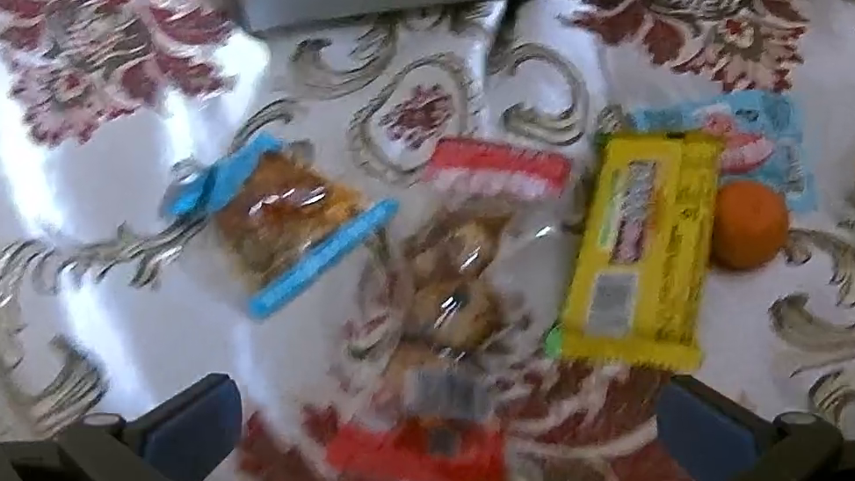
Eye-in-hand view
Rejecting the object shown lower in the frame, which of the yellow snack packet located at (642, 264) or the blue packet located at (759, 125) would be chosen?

The blue packet

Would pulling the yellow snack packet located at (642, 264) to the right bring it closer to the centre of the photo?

No

